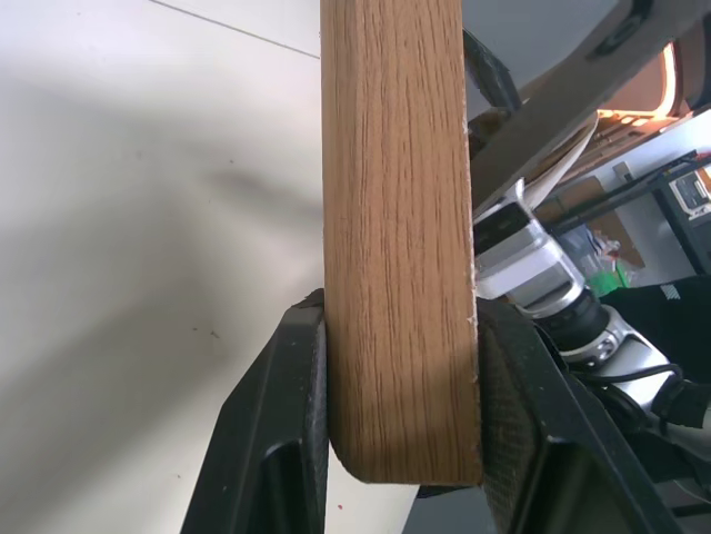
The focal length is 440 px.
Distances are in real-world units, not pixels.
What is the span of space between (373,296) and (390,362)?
0.040ft

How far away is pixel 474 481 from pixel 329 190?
0.062 m

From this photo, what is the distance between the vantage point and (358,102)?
9.0 cm

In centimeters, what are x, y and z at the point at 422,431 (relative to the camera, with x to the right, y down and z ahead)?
(1.2, 2.9, 7.8)

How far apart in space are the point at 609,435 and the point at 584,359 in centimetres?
28.0

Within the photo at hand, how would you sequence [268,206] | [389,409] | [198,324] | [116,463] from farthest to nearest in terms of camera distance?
[268,206] → [198,324] → [116,463] → [389,409]

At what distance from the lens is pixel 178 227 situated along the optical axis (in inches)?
9.39

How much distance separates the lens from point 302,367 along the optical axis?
72 millimetres

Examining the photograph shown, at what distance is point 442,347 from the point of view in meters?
0.080

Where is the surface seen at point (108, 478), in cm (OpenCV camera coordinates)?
(-9.3, 7.9, 16.2)

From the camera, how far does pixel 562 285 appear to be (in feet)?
0.928

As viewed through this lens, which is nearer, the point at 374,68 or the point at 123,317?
the point at 374,68

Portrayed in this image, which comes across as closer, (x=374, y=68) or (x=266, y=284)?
(x=374, y=68)

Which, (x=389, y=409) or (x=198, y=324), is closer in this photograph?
(x=389, y=409)

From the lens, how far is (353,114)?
0.090 m

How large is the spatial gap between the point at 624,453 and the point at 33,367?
0.600 feet

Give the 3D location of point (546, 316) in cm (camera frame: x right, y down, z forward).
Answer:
(12.8, 3.2, 29.5)

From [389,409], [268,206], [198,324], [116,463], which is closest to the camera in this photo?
[389,409]

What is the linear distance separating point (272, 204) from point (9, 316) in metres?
0.181

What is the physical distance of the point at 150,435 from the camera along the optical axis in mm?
181

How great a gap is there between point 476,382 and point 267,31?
44.8 cm

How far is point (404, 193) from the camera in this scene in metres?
0.087

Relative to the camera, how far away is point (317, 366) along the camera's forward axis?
0.075 metres
